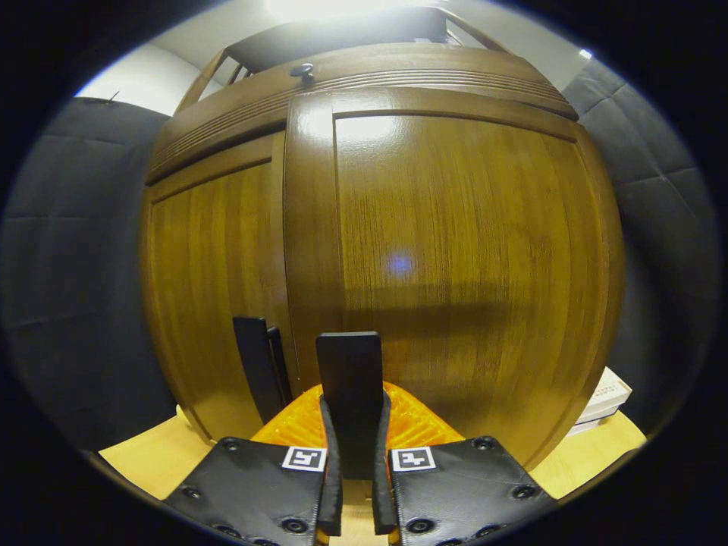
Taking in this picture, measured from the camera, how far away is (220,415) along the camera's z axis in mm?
235

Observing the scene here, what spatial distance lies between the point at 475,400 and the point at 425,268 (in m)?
0.150

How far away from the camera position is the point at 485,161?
0.163 m

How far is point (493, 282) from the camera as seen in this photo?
171 millimetres

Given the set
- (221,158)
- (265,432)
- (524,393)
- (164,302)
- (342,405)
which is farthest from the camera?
(164,302)

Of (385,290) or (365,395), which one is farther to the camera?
(385,290)

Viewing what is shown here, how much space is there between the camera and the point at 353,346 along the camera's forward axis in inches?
4.47

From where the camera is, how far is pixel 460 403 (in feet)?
0.598

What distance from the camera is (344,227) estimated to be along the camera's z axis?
7.24 inches

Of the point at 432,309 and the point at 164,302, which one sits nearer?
the point at 432,309

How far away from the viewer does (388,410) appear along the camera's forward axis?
0.099 metres

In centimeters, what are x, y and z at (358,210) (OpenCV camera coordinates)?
(-0.4, -5.5, 18.2)

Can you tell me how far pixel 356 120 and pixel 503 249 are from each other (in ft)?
0.580

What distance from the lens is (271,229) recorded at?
188 mm

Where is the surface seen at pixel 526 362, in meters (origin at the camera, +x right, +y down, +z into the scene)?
(0.147, 0.090, 0.170)

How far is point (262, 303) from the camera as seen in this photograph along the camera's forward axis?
19.6 cm

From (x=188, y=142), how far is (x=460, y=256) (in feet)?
1.126

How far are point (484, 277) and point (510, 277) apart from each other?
0.024 meters

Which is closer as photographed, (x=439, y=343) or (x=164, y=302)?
(x=439, y=343)

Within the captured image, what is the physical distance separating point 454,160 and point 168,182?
329 millimetres

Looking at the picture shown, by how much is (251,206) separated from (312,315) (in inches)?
4.78

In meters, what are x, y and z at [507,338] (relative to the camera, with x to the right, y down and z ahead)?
(0.121, 0.061, 0.172)

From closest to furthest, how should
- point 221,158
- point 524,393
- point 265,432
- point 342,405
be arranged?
point 265,432 < point 342,405 < point 524,393 < point 221,158
